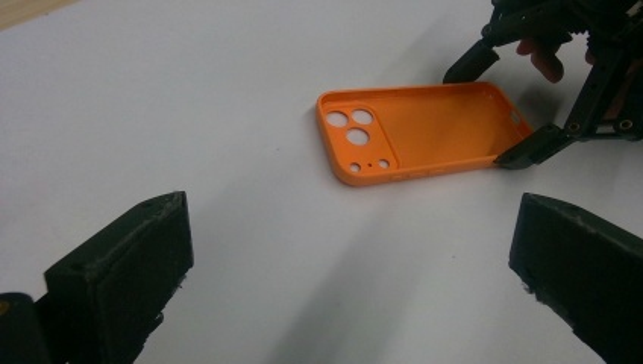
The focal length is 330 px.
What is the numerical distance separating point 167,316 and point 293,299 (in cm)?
5.9

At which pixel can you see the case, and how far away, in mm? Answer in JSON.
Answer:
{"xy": [425, 132], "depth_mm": 236}

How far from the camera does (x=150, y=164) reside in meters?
0.20

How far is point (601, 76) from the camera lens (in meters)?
0.18

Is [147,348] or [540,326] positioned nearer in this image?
[147,348]

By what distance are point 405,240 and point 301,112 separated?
11.6cm

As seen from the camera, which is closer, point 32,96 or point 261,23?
point 32,96

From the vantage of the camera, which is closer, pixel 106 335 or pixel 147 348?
pixel 106 335

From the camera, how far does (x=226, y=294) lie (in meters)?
0.16

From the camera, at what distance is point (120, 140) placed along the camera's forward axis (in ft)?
0.68

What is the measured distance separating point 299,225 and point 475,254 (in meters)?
0.10

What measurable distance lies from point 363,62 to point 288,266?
0.19 meters

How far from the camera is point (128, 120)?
0.22 metres

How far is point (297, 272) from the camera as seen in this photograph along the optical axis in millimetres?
172

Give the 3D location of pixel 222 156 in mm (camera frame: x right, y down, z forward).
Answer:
(-62, -16, 210)

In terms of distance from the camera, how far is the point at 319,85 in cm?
25.9

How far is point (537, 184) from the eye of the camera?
0.739ft

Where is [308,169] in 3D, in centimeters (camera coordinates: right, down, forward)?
(-0.7, -0.8, 21.1)
